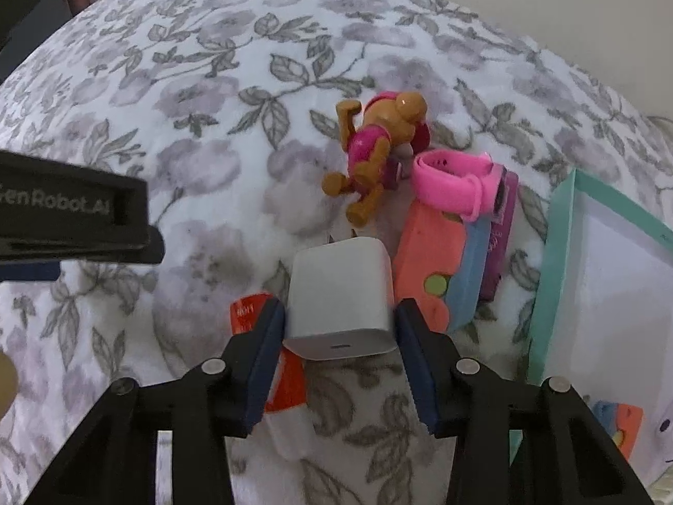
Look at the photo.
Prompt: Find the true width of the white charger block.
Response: 3.7 cm

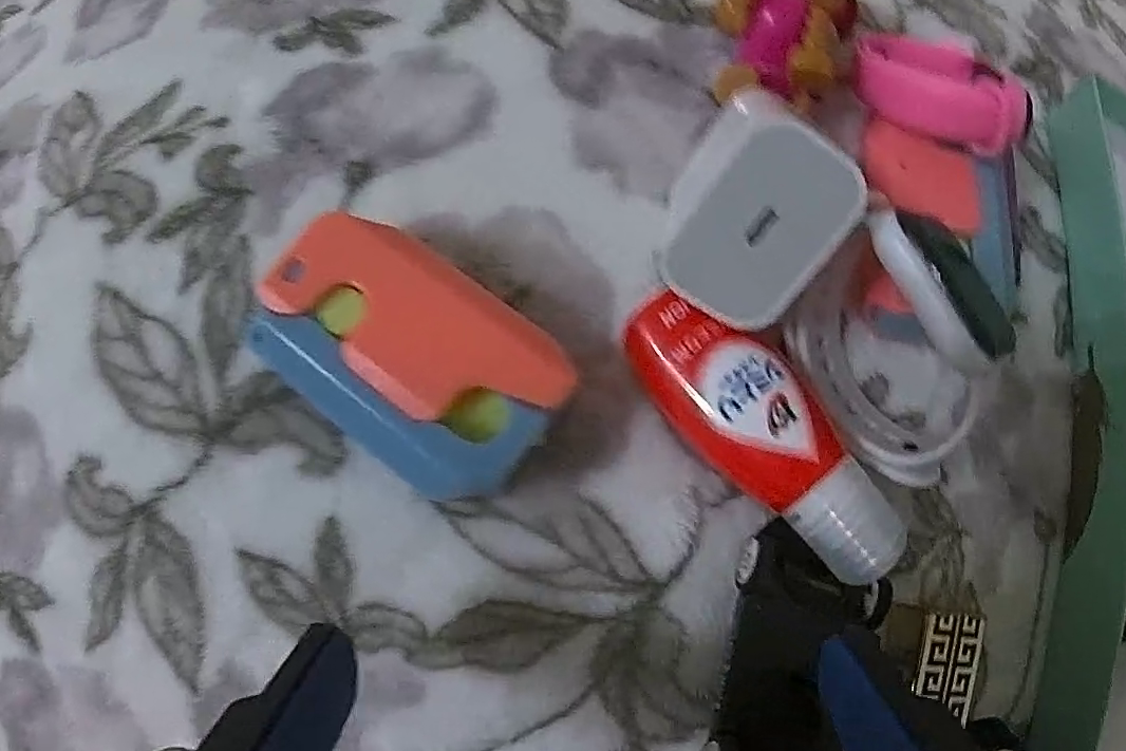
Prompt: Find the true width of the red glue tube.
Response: 2.5 cm

